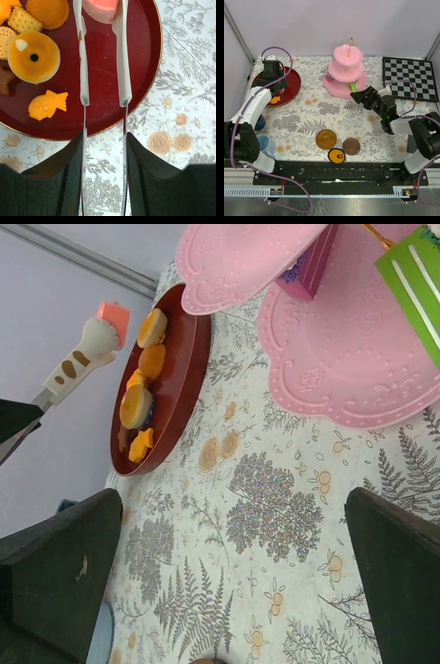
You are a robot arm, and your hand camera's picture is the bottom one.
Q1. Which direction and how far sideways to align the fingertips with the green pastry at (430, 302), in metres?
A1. That's 0.103m right.

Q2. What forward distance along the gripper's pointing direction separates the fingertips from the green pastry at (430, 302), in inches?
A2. About 4.3in along the axis.

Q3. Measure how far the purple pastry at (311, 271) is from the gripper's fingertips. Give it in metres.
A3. Around 0.251m to the purple pastry at (311, 271).

